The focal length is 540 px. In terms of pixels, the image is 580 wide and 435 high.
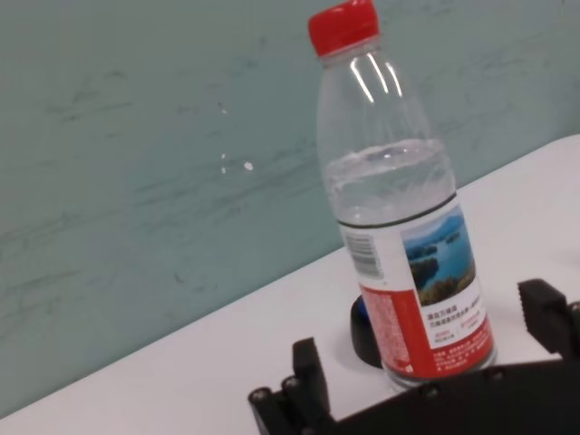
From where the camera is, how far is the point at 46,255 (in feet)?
1.539

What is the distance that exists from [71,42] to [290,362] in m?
0.316

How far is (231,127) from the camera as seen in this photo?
53.0cm

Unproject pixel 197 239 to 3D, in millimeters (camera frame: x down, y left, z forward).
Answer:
(12, 97, 529)

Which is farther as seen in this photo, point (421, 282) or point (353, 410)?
point (353, 410)

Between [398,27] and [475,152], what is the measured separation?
7.35 inches

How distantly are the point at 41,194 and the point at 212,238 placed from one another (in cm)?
15.6

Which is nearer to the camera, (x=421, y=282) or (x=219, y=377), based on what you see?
(x=421, y=282)

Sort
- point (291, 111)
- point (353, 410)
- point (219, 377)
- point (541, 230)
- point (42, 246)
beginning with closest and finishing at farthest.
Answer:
point (353, 410) < point (219, 377) < point (42, 246) < point (541, 230) < point (291, 111)

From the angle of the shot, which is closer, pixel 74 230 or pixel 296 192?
pixel 74 230

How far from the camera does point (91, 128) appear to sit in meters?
0.472

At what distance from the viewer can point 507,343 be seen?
13.97 inches

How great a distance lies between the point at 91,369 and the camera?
0.501 m

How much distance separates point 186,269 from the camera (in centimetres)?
52.9

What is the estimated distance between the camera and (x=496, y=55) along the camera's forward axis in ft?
2.212

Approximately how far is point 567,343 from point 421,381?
4.96 inches

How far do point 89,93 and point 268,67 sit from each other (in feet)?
0.562

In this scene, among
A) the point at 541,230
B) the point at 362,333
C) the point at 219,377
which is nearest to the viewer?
the point at 362,333

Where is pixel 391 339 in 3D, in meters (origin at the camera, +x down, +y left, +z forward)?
(0.059, -0.050, 0.289)

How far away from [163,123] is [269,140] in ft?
0.353

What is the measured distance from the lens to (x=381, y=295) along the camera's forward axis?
0.279 metres

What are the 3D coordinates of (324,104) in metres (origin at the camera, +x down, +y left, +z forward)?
(-0.061, -0.014, 0.269)

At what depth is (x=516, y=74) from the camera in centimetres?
69.4
